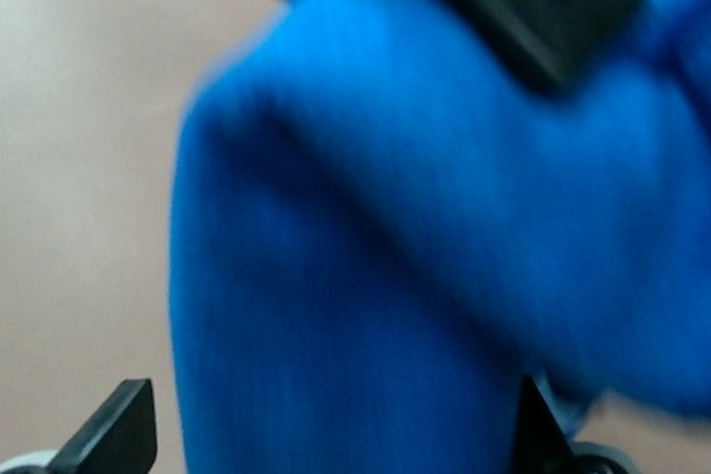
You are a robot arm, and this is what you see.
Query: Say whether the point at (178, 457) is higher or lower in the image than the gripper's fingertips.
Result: lower
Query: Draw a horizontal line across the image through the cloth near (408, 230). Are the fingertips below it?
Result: yes
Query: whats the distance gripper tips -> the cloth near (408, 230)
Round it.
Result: 9 centimeters
